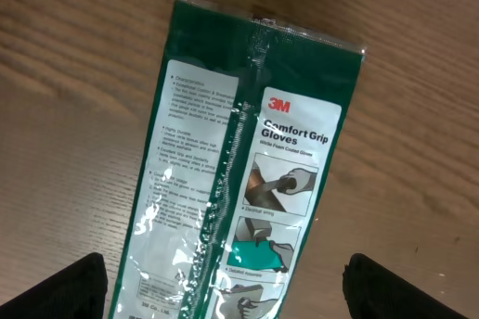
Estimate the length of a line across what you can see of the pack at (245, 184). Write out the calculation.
Actual span ≈ 13.5 cm
Opposite edges: (142, 162), (318, 200)
Span in the image = √((318 − 142)² + (200 − 162)²) = 180 px
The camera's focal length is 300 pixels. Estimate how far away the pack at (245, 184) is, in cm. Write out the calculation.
Depth = focal length × actual span ÷ span in the image = 300 × 13.5 ÷ 180 = 22.5 cm
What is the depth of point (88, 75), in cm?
21.2
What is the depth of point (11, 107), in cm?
21.1
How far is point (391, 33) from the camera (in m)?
0.23
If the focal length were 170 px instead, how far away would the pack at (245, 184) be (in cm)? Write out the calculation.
Depth = focal length × actual span ÷ span in the image = 170 × 13.5 ÷ 180 = 12.8 cm
